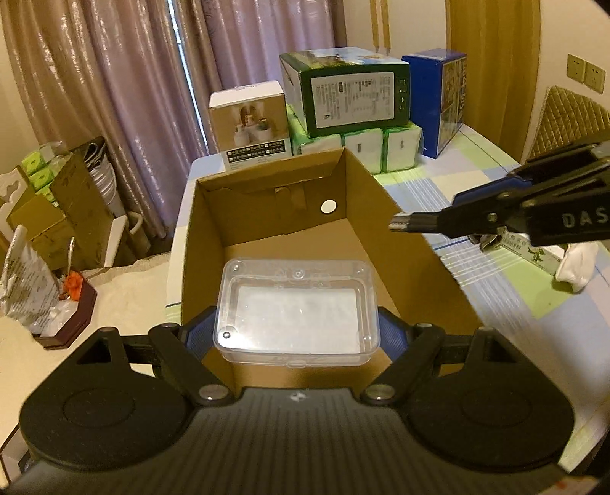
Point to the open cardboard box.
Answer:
(385, 213)

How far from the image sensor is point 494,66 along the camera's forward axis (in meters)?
0.628

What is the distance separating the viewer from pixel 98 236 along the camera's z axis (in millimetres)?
978

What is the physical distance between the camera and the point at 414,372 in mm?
67

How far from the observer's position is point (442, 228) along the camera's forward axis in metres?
0.157

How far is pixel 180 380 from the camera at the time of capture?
63mm

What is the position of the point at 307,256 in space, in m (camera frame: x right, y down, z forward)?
(0.015, 0.021, 0.416)

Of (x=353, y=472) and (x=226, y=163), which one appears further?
(x=226, y=163)

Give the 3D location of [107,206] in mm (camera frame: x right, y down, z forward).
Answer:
(-941, -175, 1180)

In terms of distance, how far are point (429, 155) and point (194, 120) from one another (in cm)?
122.0

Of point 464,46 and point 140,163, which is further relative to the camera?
point 140,163

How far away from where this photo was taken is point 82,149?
1076 millimetres

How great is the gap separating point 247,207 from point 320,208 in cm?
11.2

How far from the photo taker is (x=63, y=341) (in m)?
0.611

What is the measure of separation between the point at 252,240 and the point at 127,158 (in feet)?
4.214

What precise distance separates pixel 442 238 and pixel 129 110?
151.7 centimetres

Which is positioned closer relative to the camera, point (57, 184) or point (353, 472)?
point (353, 472)

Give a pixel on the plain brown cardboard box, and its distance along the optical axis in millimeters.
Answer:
(400,243), 286 millimeters

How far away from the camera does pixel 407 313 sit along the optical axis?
0.300m
